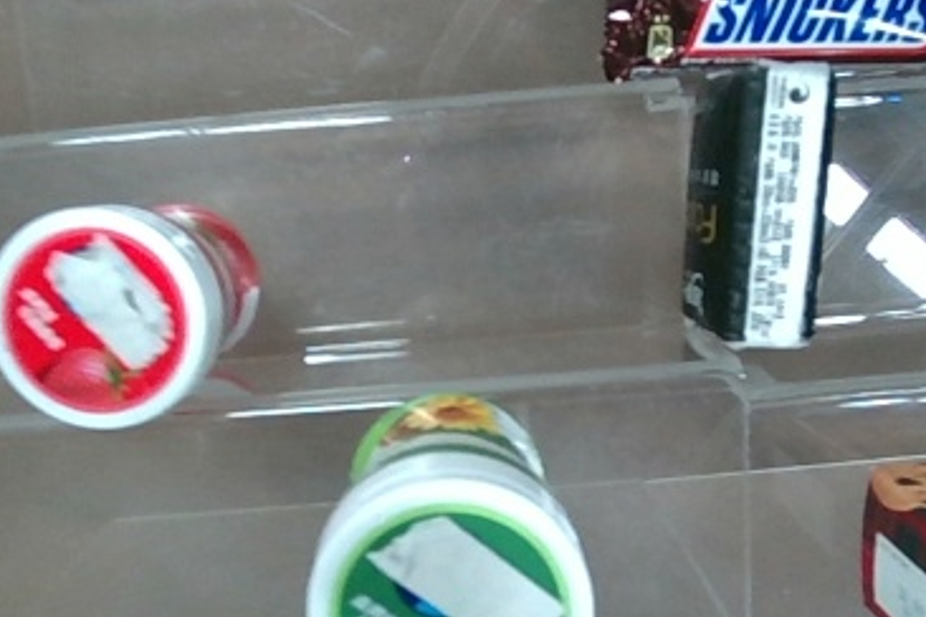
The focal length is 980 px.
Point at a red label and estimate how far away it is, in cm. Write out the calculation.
Position in the image: (92, 309)
Opposite edges: (10, 278), (177, 362)
Apparent span = sqrt((177 - 10)^2 + (362 - 278)^2) = 187 px
Physical span: about 4.4 cm
Depth = focal length * physical span / apparent span = 980 * 4.4 / 187 = 23.1 cm
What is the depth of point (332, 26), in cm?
38.3
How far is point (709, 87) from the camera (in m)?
0.281
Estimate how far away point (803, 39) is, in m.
0.339
